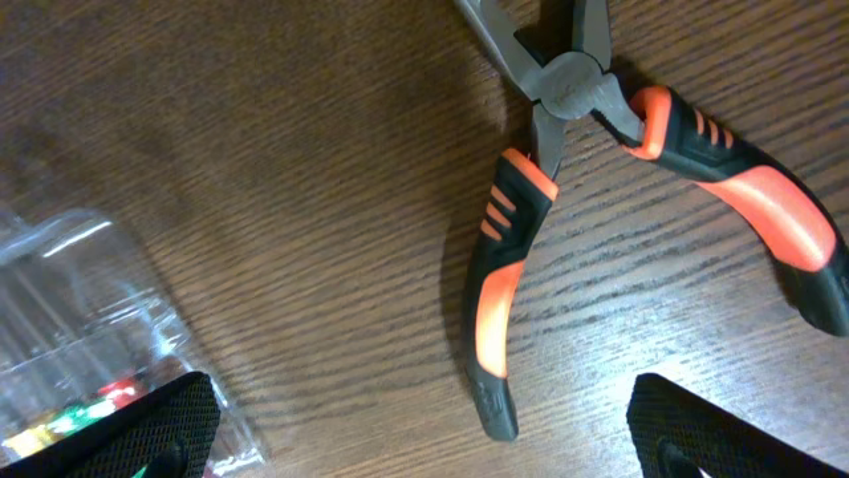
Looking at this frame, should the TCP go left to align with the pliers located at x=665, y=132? No
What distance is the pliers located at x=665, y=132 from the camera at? 4.2 inches
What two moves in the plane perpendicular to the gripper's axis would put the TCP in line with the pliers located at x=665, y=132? 2.4 inches to the right / 2.0 inches up
